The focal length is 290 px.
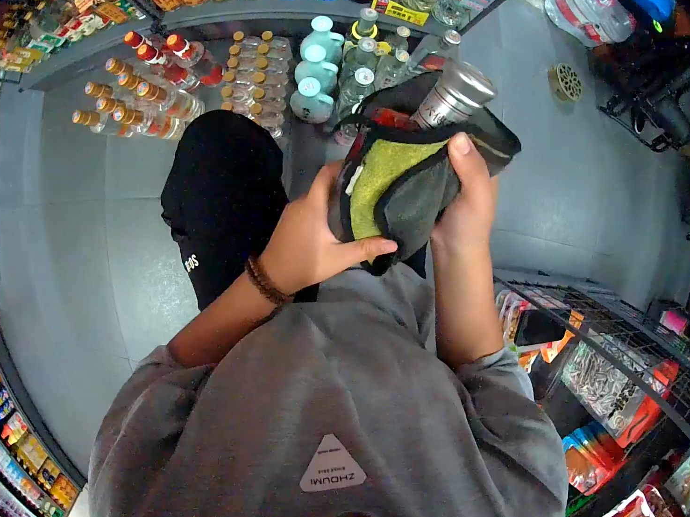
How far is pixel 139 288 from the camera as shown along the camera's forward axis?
754 mm

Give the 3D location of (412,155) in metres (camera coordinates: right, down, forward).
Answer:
(0.040, -0.062, 0.160)

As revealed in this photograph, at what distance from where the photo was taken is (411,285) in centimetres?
46.1

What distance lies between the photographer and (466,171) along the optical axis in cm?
17.4

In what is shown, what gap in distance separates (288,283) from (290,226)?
54 millimetres

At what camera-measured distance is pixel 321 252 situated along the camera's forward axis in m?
0.256

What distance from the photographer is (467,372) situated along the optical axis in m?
0.288

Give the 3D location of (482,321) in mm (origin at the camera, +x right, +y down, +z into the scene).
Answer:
(149, 67, 280)

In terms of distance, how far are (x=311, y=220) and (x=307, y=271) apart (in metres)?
0.047

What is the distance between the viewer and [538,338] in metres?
0.562

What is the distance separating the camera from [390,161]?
0.166 meters

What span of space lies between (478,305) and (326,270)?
15.9cm

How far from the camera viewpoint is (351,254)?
0.258 m

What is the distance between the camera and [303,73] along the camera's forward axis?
0.531m

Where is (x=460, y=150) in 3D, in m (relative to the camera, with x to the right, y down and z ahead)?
(0.075, -0.070, 0.166)
